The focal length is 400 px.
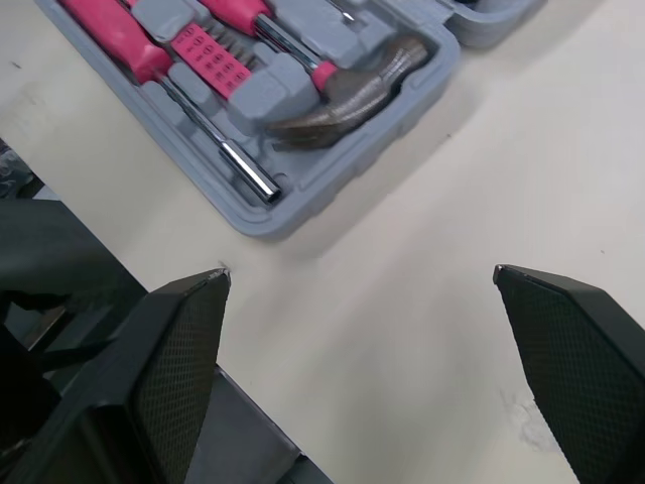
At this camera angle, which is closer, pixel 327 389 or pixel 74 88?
pixel 327 389

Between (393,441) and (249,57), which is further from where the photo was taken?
(249,57)

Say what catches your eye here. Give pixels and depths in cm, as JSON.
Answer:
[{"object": "hammer", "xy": [348, 96], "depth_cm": 16.7}]

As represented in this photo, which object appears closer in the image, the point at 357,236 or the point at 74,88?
the point at 357,236

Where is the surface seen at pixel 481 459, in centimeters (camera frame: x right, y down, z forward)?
(5.1, 7.1, 13.1)

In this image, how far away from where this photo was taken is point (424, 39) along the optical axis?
16.7 cm

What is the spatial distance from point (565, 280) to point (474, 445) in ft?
0.258

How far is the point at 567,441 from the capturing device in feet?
0.243

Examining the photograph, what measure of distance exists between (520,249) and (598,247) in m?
0.027

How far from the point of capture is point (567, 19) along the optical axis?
6.86 inches

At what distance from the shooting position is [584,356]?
0.069 metres

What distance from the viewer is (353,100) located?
0.167m

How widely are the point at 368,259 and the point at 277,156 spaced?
2.35 inches

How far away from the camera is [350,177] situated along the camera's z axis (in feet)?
0.550

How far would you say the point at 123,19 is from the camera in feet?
0.641

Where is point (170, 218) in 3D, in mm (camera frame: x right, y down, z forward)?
(-69, -12, 175)

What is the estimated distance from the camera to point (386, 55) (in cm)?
17.2

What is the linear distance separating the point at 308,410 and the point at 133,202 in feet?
0.396
